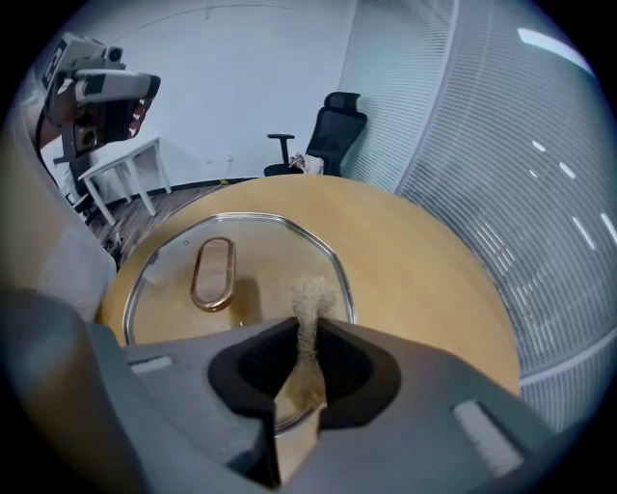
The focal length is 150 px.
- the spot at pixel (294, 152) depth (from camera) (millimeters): 1656
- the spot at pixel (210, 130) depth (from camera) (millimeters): 1192
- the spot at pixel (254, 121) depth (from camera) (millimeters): 1268
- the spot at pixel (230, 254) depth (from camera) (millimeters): 124
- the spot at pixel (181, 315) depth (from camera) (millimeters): 132
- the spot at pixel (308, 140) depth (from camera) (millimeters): 1564
